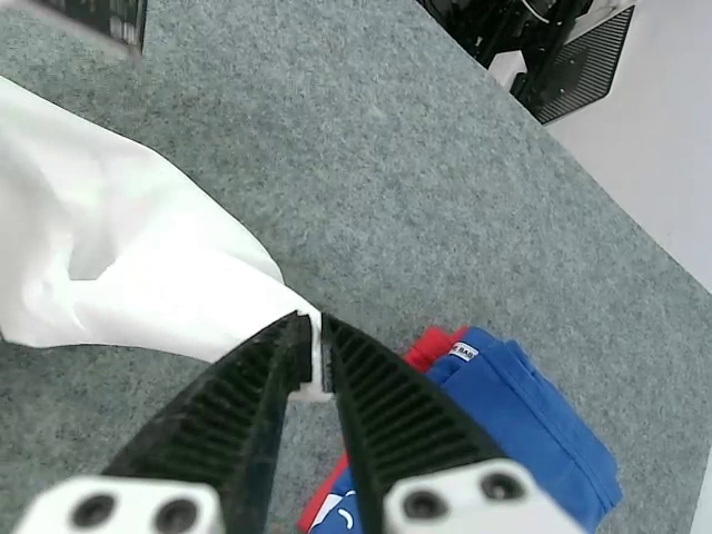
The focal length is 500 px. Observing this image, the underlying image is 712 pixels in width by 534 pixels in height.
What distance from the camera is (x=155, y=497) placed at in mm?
72

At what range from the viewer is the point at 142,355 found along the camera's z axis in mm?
297

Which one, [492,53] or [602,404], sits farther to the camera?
[492,53]

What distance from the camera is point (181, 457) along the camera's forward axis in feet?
0.28

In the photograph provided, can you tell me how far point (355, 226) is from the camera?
1.221ft

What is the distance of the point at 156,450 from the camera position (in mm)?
86

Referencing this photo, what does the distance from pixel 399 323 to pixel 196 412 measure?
28.8 centimetres

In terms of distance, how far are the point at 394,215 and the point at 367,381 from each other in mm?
288

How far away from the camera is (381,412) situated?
99 millimetres

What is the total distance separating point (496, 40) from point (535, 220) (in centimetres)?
123.9

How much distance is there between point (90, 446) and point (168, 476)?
0.24 m

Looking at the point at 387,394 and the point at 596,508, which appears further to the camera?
the point at 596,508

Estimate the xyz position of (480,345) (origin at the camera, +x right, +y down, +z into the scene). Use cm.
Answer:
(8.8, 5.8, 34.2)

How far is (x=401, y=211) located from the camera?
1.287 feet

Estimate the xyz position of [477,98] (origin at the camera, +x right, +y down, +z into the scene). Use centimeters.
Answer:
(11.3, -14.2, 44.7)

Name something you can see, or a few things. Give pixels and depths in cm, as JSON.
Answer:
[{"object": "blue shirt", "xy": [523, 413], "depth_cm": 34.1}]

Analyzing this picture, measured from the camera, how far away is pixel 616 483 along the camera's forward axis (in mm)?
366

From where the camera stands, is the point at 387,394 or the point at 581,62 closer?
the point at 387,394
